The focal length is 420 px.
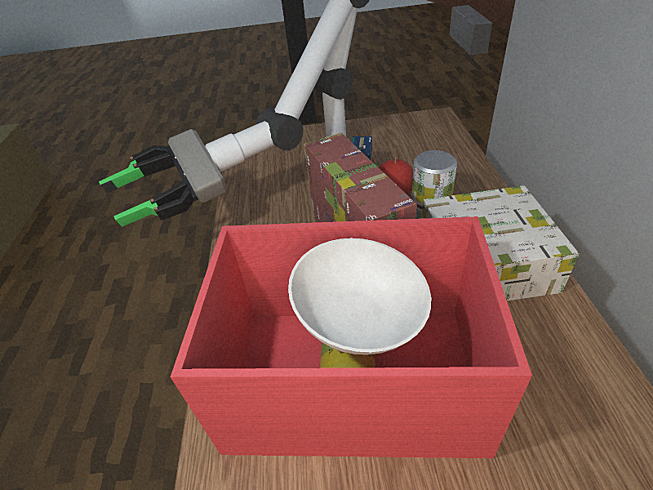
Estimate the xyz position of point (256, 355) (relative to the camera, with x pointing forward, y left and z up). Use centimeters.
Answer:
(56.9, 9.4, -14.8)

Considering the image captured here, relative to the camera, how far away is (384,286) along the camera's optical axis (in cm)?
47.4

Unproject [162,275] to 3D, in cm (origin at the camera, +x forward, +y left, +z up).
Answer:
(184.0, 71.0, -13.3)

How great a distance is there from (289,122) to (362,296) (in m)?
0.31

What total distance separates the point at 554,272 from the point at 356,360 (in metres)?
0.30

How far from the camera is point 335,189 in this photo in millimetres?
587

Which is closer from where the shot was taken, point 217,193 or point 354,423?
point 354,423

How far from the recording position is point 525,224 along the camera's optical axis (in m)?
0.60

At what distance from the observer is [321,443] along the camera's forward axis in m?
0.45

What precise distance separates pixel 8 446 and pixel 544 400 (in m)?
1.58

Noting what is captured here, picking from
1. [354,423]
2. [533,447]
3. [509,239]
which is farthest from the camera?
[509,239]

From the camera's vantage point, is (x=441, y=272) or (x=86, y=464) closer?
(x=441, y=272)

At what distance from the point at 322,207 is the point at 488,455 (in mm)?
405

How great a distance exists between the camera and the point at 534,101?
0.89 meters

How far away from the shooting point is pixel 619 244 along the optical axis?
2.273 ft

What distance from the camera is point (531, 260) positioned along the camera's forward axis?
551 millimetres

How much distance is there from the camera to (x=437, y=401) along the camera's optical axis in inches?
14.72

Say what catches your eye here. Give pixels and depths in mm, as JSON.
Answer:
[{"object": "bowl", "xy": [359, 296], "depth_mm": 472}, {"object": "can", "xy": [433, 177], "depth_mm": 648}]
